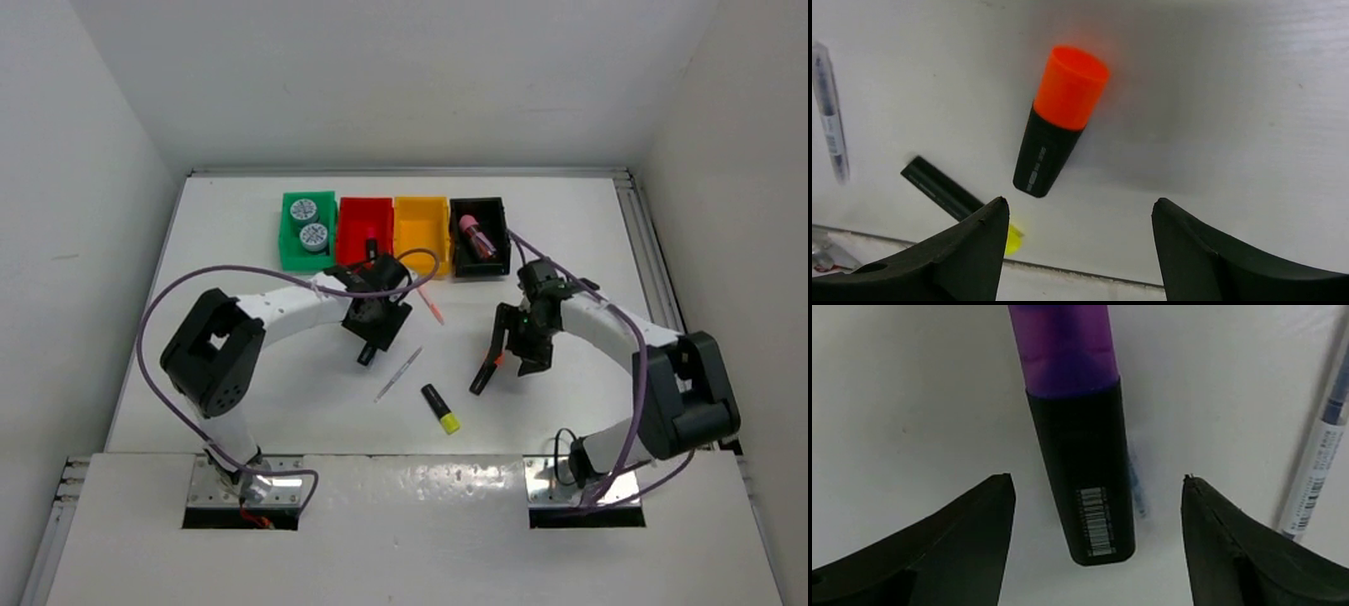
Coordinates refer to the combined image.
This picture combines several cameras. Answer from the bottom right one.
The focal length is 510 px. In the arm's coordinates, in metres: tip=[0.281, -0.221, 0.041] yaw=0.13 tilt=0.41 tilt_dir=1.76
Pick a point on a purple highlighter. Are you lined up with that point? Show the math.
Purple highlighter: at (1072, 434)
Spot straight below the gripper: (1094, 468)
Gap right in the image ≈ -0.006 m
Gap up in the image ≈ 0.013 m
Image right, in the arm's axes = (cos(yaw), sin(yaw)) = (cos(0.13), sin(0.13)) = (0.992, 0.130)
Image up, in the arm's axes = (-sin(yaw), cos(yaw)) = (-0.130, 0.992)
Move = gap right × image right + gap up × image up = -0.006 × (0.992, 0.130) + 0.013 × (-0.130, 0.992) = (-0.008, 0.012) m
New position = tip + move = (0.281, -0.221) + (-0.008, 0.012) = (0.273, -0.209) m
Length of the move = √((-0.008)² + 0.012²) = 0.014 m
Lined up (within 0.02 m)? 0.014 < 0.02, so yes
